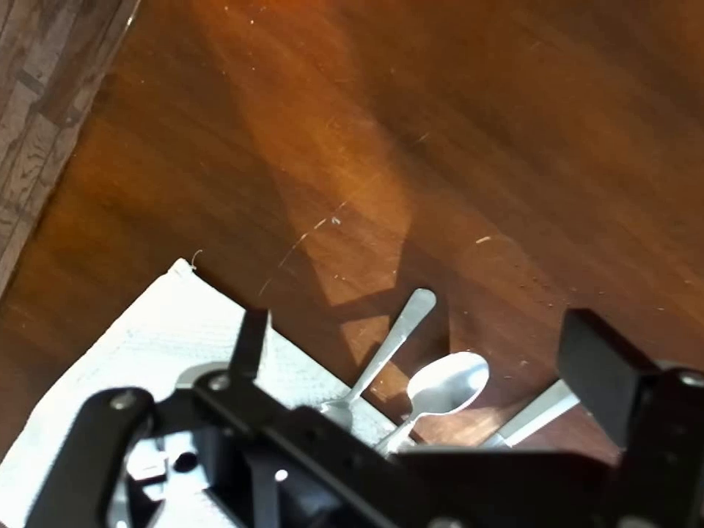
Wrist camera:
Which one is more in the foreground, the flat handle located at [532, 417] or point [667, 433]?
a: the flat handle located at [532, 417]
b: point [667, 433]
b
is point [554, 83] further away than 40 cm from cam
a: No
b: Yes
a
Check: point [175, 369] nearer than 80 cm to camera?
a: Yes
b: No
a
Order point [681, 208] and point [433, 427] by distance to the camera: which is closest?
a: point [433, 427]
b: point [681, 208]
b
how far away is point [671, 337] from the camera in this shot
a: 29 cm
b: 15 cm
a
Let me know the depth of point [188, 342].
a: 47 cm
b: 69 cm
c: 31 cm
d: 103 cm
c
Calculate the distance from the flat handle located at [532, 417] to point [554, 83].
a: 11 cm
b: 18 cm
b
